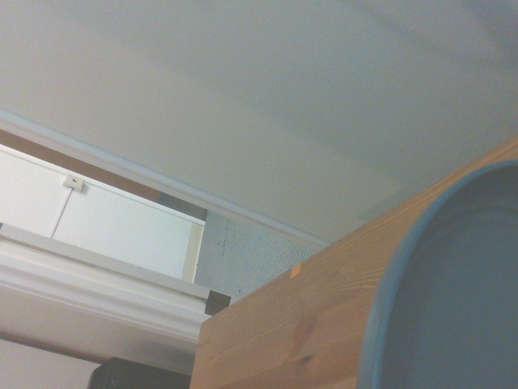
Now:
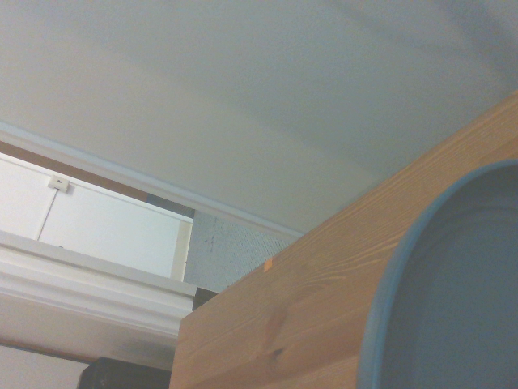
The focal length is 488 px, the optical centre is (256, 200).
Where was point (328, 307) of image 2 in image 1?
[360, 316]
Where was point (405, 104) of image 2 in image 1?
[433, 112]
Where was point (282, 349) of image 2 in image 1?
[311, 357]
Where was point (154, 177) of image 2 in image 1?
[177, 180]
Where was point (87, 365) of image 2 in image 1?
[99, 364]
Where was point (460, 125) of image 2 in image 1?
[488, 135]
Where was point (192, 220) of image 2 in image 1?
[204, 223]
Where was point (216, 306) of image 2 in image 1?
[239, 311]
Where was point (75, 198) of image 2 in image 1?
[89, 198]
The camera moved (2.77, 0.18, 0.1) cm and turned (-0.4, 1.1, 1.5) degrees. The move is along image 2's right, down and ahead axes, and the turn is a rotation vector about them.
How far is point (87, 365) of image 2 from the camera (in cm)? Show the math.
In image 1: (99, 364)
Lens distortion: small
With the camera's turn undone = (99, 364) rotated by (0.4, -1.1, -1.5) degrees = (93, 365)
Disparity in x = 93 − 87 = 6 px, too small to triangulate
Estimated depth ≈ 241.0 cm
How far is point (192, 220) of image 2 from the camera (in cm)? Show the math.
In image 1: (204, 223)
Lens distortion: small
With the camera's turn undone = (204, 223) rotated by (0.4, -1.1, -1.5) degrees = (195, 221)
Disparity in x = 195 − 192 = 3 px, too small to triangulate
Estimated depth ≈ 391.2 cm
